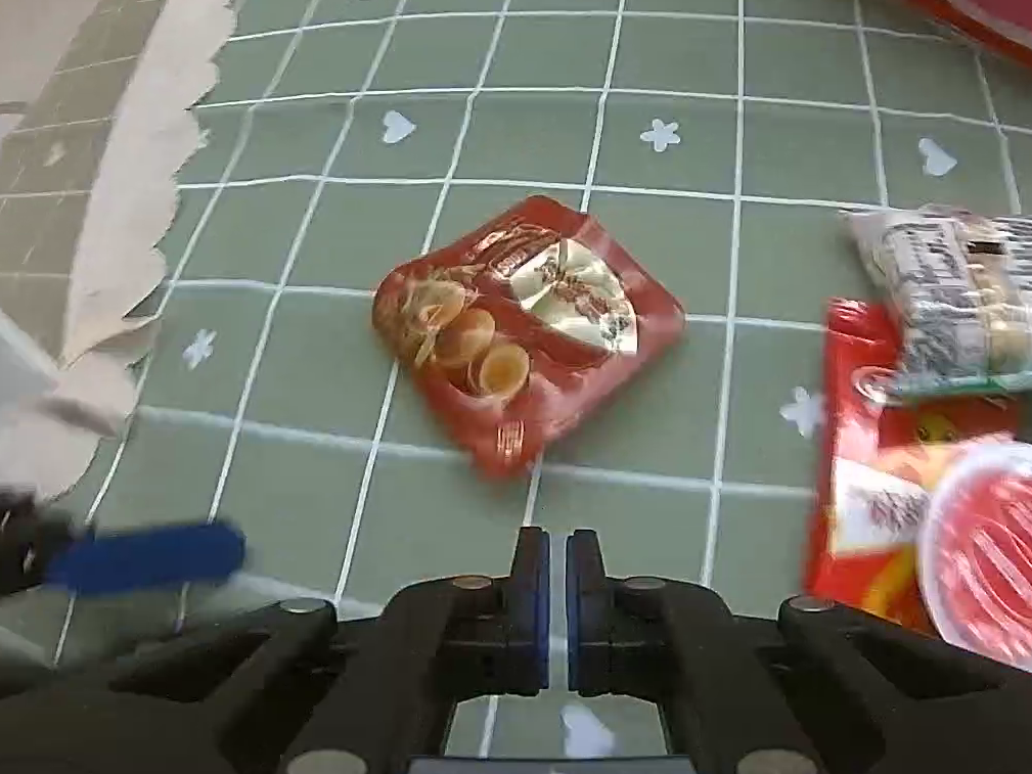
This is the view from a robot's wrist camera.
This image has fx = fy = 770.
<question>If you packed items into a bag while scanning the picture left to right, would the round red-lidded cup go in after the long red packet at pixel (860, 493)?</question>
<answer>yes</answer>
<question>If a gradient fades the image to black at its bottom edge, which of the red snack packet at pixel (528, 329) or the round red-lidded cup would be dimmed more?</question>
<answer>the round red-lidded cup</answer>
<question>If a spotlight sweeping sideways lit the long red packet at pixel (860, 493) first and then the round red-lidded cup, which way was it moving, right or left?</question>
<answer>right</answer>
